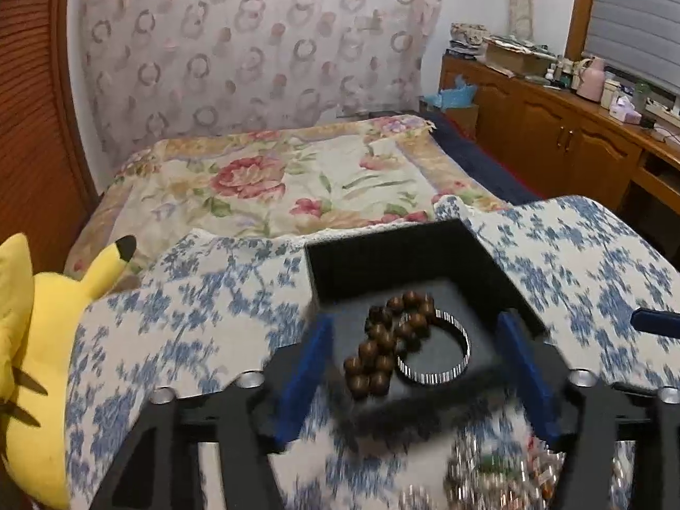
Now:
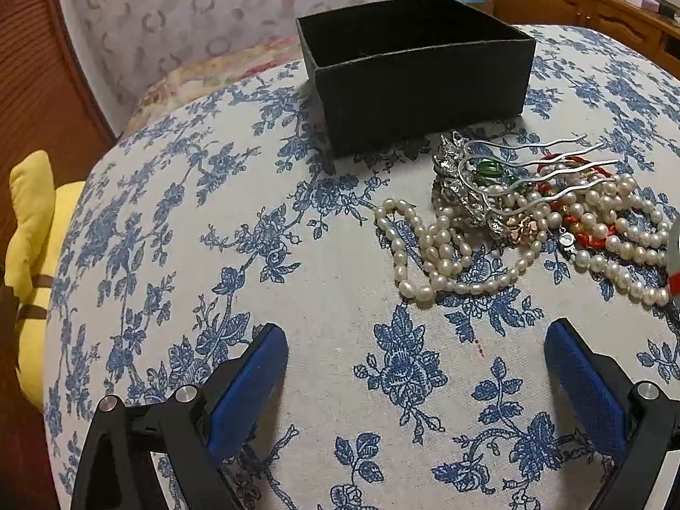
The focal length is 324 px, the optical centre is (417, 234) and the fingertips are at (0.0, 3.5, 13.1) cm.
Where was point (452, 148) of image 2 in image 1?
[463, 449]
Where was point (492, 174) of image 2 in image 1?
[492, 469]
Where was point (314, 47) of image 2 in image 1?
[321, 276]
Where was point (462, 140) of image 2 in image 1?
[470, 433]
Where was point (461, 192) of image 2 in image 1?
[469, 493]
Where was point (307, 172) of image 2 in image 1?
[332, 446]
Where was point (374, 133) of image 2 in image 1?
[389, 415]
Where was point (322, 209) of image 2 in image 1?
[353, 488]
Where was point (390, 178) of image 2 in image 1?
[408, 461]
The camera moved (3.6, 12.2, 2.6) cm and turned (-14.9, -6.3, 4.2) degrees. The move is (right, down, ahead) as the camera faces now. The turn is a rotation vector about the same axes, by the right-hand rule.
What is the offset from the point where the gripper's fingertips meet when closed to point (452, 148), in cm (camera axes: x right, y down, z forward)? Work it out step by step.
In image 1: (463, 449)
Lens distortion: too large to triangulate
Estimated depth ~ 15.4 cm
Right of the camera = (x - centre x) * depth / focal length = (452 - 417) * 15.4 / 324 = 1.7 cm
Down from the camera = (y - centre y) * depth / focal length = (148 - 234) * 15.4 / 324 = -4.1 cm
Offset = (right, down, depth) - fingertips = (1.7, -4.1, 15.4) - (0.0, 3.5, 13.1) = (1.7, -7.6, 2.3) cm
Would closing now pinch that exact spot? no
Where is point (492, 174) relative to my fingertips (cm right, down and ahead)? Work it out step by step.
In image 1: (492, 469)
Lens distortion: too large to triangulate
Estimated depth ~ 15.1 cm
Right of the camera = (x - centre x) * depth / focal length = (492 - 417) * 15.1 / 324 = 3.5 cm
Down from the camera = (y - centre y) * depth / focal length = (174 - 234) * 15.1 / 324 = -2.8 cm
Offset = (right, down, depth) - fingertips = (3.5, -2.8, 15.1) - (0.0, 3.5, 13.1) = (3.5, -6.3, 2.0) cm
Would closing now pinch that exact spot? no
